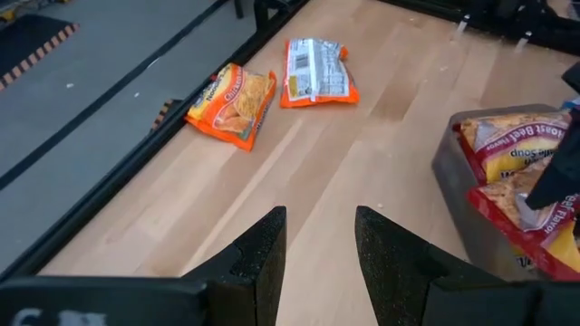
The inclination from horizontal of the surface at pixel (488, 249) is 90°.
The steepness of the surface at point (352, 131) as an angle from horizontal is 0°.
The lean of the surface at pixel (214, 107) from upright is 65°.
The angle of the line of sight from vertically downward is 32°.
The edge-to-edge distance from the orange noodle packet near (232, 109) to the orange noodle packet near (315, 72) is 11 millimeters.
